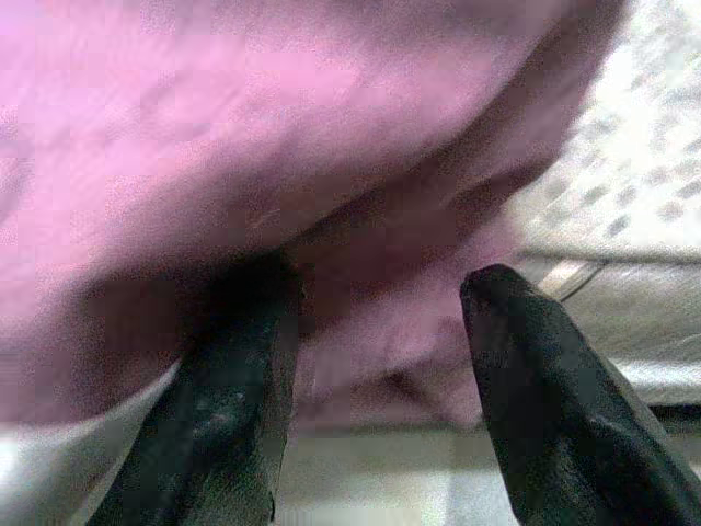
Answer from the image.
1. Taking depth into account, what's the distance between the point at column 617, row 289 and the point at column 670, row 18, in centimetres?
16.5 cm
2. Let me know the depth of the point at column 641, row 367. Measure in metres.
0.224 m
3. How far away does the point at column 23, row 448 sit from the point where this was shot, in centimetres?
6.2 cm
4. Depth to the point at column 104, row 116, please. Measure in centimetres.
5.8 cm
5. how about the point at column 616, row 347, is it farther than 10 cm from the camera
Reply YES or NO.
YES
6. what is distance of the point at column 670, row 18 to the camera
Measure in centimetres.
24.1 cm
